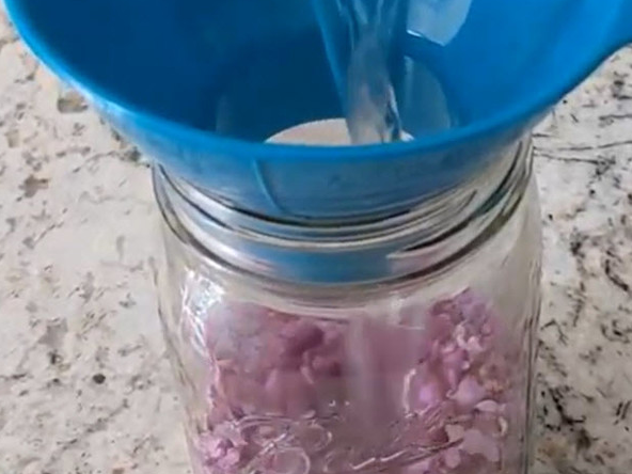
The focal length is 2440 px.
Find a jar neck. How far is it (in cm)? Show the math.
Pixel: (351, 236)
Edge pixels: (178, 239), (515, 210)
Size in the image = √((515 − 178)² + (239 − 210)²) = 338 px
Physical size ≈ 7.8 cm
Distance from the camera = focal length × physical size / size in the image = 2440 × 7.8 / 338 = 56.3 cm
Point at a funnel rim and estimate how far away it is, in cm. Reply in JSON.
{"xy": [284, 152], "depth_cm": 49.1}
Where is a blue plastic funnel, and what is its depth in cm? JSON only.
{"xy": [480, 3], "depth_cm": 59.3}
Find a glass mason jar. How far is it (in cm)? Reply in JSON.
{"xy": [360, 379], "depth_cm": 60.3}
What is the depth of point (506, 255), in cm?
60.7
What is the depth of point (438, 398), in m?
0.60
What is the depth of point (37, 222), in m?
0.71
